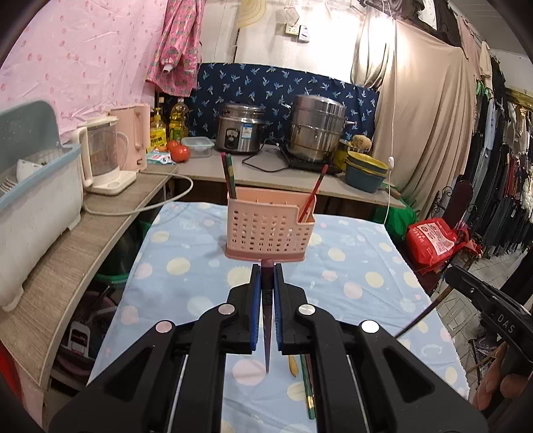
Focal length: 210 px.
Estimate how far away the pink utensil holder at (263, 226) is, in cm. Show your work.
True size ≈ 17.9 cm
Edges: (227, 222), (312, 229)
Size in pixels = √((312 − 227)² + (229 − 222)²) = 85 px
Depth = focal length × true size ÷ size in pixels = 210 × 17.9 ÷ 85 = 44.2 cm
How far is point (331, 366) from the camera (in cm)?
4.4
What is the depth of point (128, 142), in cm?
52.9
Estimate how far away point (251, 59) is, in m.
1.04
